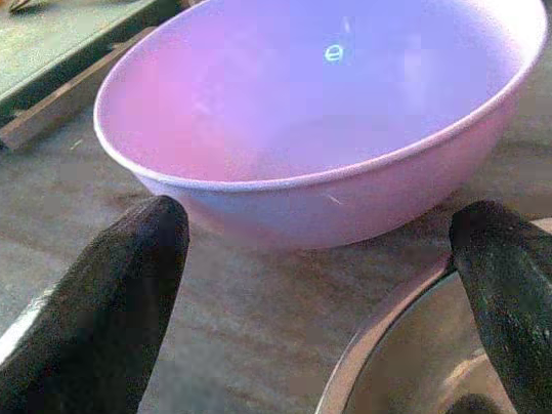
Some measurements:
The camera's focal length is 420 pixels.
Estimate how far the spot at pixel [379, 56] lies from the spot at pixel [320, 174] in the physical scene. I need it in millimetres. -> 110 mm
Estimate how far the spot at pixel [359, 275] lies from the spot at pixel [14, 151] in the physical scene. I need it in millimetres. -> 233 mm
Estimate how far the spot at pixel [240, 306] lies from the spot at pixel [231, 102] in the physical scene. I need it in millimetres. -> 91 mm
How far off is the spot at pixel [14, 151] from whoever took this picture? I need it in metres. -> 0.256 m
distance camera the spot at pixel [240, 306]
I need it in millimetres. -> 133 mm
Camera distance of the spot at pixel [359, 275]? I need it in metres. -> 0.129 m
